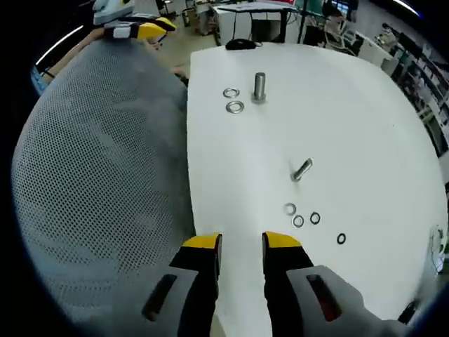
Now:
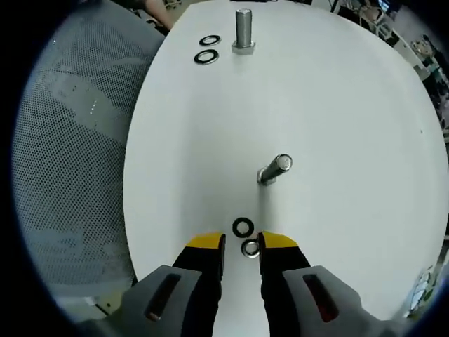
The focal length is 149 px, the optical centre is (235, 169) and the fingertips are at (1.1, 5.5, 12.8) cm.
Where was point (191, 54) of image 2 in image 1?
[222, 105]
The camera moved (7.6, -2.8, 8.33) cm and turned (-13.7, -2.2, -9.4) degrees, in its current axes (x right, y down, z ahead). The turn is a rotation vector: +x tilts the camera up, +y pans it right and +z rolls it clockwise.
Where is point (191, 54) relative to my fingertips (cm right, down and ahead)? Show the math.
Match in image 1: (222, 105)
Lens distortion: too large to triangulate
Depth ~ 17.0 cm
Right of the camera ~ -6.7 cm
Down from the camera ~ -17.5 cm
Offset = (right, down, depth) - fingertips = (-6.7, -17.5, 17.0) - (1.1, 5.5, 12.8) = (-7.8, -23.0, 4.2) cm
If I closed now, would that point be between the fingertips? no
